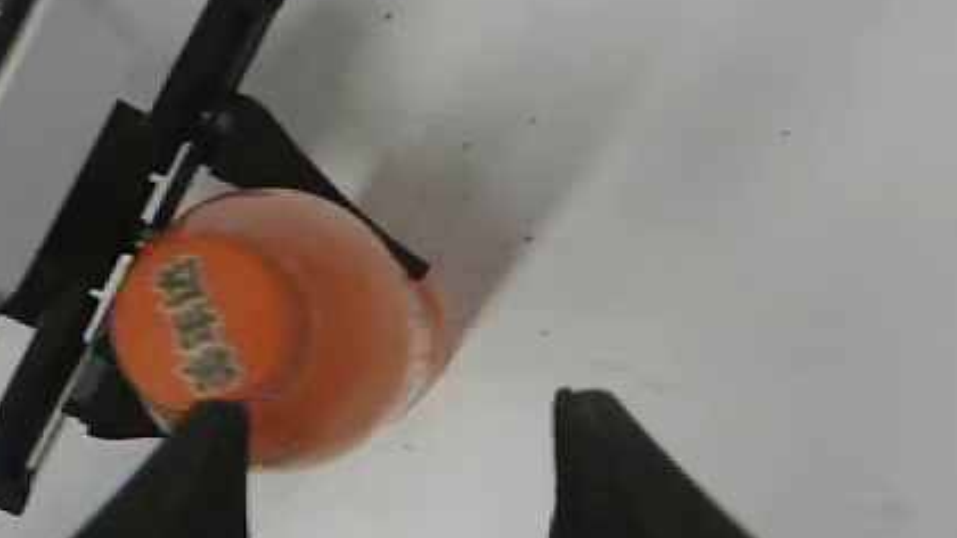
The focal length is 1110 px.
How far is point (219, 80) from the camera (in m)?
0.310
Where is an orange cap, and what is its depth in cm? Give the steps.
Location: (208, 320)
Edges: (112, 334), (296, 302)
Apparent size = √((296 - 112)² + (334 - 302)²) = 187 px
Physical size ≈ 2.9 cm
Distance = focal length × physical size / apparent size = 1110 × 2.9 / 187 = 17.2 cm
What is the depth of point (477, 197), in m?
0.417
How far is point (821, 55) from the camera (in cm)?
40.6
